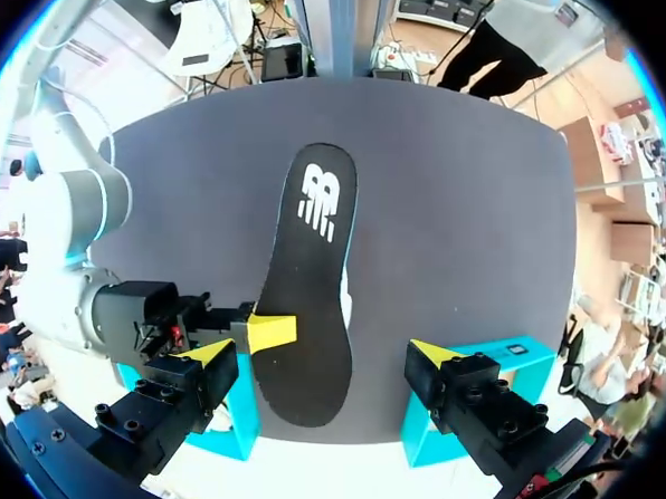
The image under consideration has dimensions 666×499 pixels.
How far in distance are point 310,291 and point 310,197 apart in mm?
73

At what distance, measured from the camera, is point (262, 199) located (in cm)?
48.1

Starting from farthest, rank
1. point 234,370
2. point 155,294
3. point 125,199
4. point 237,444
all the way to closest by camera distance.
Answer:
point 237,444
point 125,199
point 155,294
point 234,370

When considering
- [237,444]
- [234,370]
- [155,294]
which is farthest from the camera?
[237,444]

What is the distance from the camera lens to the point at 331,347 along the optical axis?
182 mm

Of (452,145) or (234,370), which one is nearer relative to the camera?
(234,370)

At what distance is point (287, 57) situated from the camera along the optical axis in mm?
920

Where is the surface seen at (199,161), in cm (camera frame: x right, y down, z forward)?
(-32.1, -21.7, 47.9)

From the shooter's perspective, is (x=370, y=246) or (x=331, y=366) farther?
(x=370, y=246)

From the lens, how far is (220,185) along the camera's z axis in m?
0.48

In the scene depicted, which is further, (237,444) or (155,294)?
(237,444)

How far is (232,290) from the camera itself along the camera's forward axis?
1.623ft

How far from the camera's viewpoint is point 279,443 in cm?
51.7

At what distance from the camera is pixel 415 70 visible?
0.86m

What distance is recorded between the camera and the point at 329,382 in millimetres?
183

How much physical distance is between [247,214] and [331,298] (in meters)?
0.37

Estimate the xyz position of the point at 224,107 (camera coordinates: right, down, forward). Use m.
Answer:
(-0.268, -0.359, 0.469)

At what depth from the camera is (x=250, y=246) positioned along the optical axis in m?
0.49

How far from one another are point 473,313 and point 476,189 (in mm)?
292

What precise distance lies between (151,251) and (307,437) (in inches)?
26.61

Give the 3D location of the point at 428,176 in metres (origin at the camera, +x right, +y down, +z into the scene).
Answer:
(0.208, -0.158, 0.468)

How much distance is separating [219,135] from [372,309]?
0.54 metres

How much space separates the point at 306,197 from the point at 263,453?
0.77m
